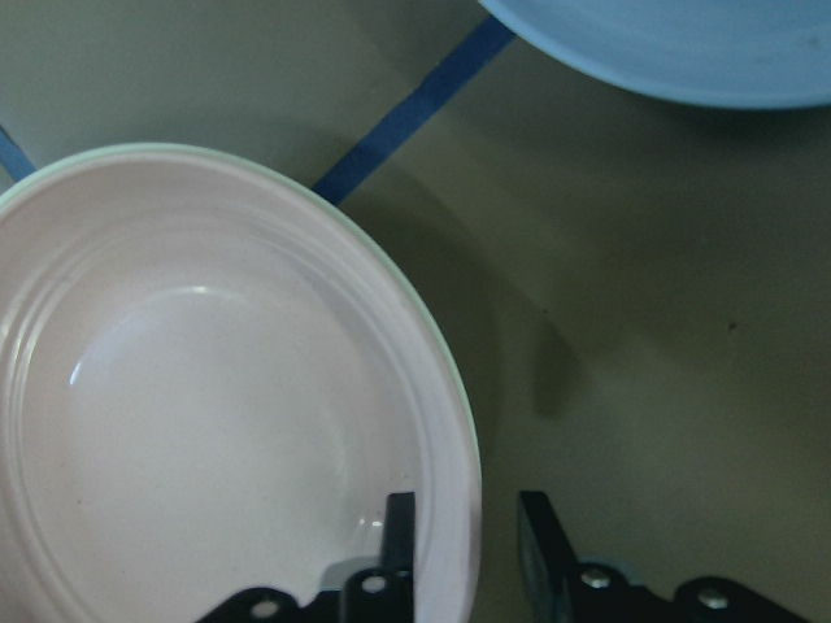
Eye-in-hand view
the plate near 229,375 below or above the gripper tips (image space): above
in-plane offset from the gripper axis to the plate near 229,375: left 78 millimeters, then up 31 millimeters
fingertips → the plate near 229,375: 97 millimeters
